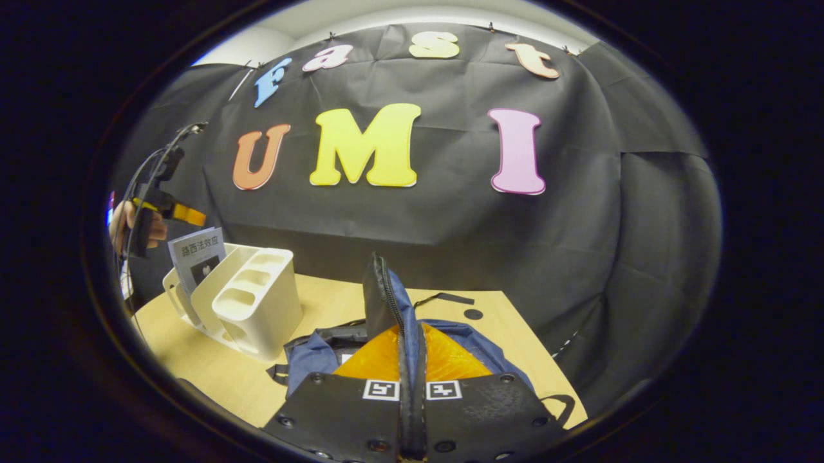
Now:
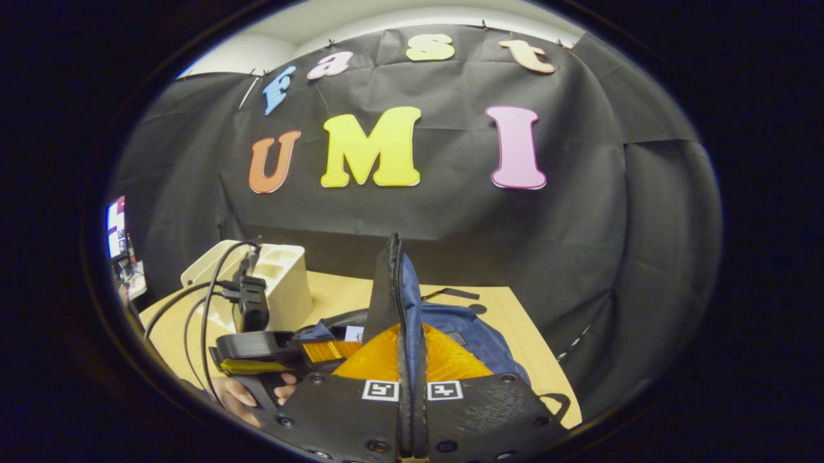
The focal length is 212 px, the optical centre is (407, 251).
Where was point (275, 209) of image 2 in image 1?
[259, 207]
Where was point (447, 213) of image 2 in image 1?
[444, 216]
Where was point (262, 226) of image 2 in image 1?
[246, 225]
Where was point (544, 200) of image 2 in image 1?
[541, 206]
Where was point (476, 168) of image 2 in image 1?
[476, 171]
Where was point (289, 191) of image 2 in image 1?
[275, 188]
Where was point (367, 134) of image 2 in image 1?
[362, 130]
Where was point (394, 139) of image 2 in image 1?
[391, 137]
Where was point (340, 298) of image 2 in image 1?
[330, 304]
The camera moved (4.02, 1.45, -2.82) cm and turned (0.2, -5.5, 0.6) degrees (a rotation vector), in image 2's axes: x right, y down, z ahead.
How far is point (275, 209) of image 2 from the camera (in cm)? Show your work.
Same point in image 1: (259, 207)
Lens distortion: too large to triangulate
Depth by eye ≈ 73.3 cm
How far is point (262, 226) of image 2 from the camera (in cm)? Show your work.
Same point in image 1: (246, 225)
Lens distortion: too large to triangulate
Depth by eye ≈ 76.6 cm
